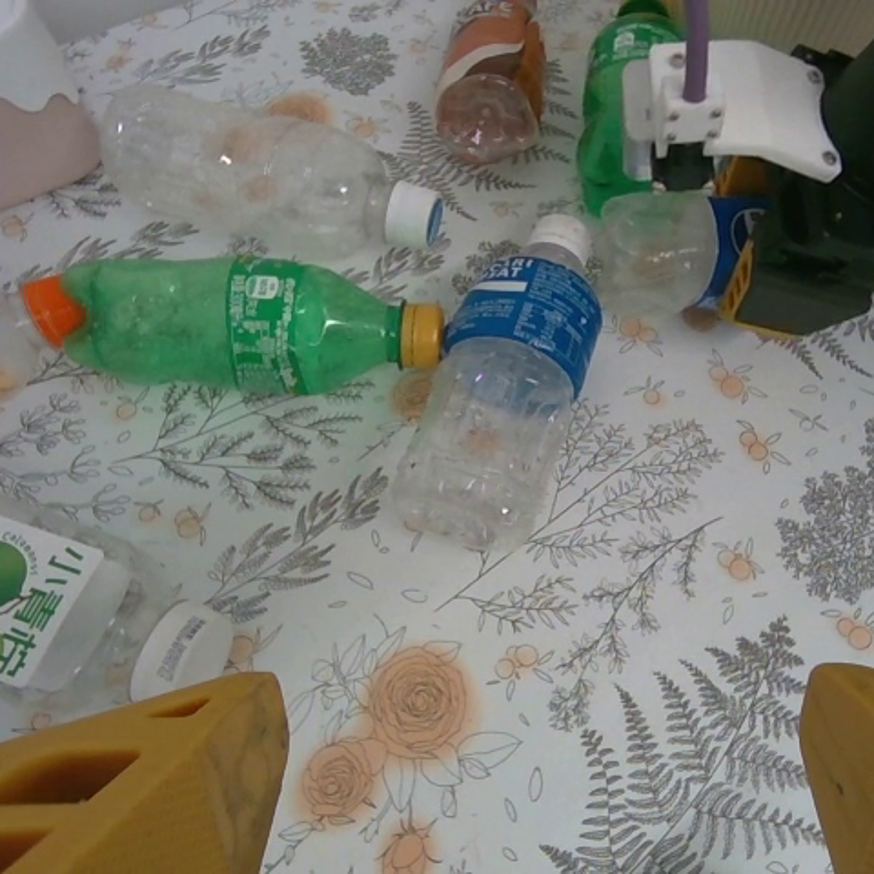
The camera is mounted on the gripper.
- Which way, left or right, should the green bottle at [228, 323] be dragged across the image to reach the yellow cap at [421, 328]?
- right
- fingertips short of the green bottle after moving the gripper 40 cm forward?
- nope
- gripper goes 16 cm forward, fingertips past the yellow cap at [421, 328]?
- nope
